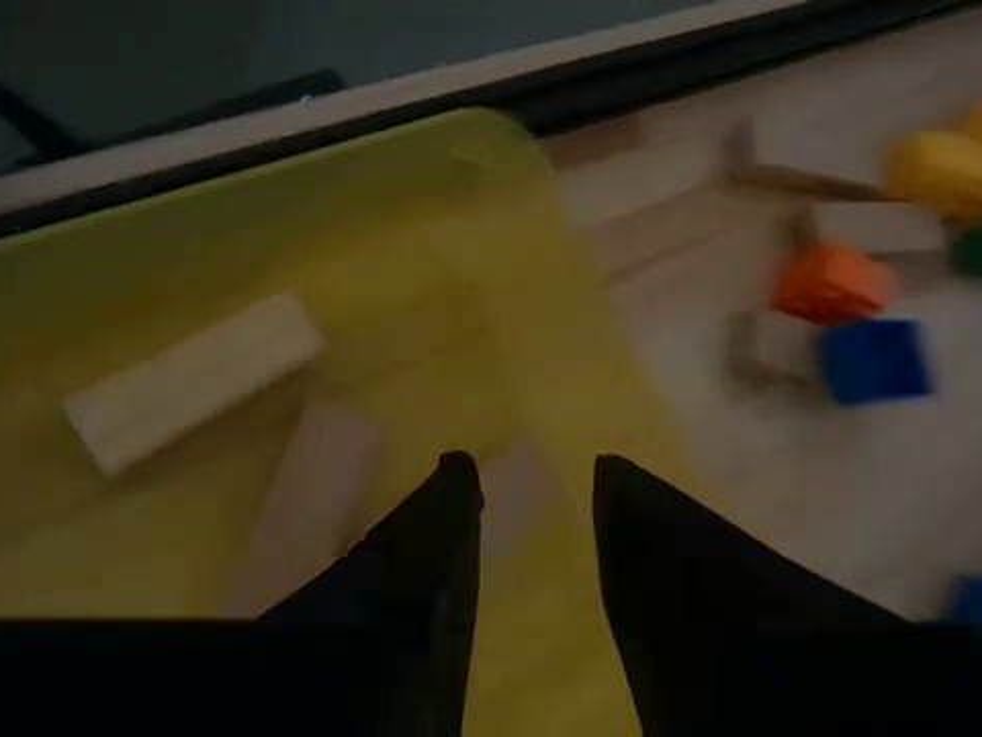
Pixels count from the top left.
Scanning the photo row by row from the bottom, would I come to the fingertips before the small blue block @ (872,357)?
Yes.
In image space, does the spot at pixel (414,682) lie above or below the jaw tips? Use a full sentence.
The spot at pixel (414,682) appears below the jaw tips in the photo.
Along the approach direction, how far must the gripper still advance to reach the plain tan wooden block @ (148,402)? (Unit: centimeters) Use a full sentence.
The approach-axis offset between the TCP and the plain tan wooden block @ (148,402) is 8 centimeters.
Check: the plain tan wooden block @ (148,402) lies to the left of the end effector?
Yes
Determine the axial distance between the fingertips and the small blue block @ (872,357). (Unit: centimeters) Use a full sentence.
Moving straight along its axis, the tool tip reaches the level of the small blue block @ (872,357) after 14 centimeters.
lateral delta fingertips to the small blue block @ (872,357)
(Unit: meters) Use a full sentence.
For the fingers to line up with the small blue block @ (872,357), the hand should shift 0.14 meters to the right.
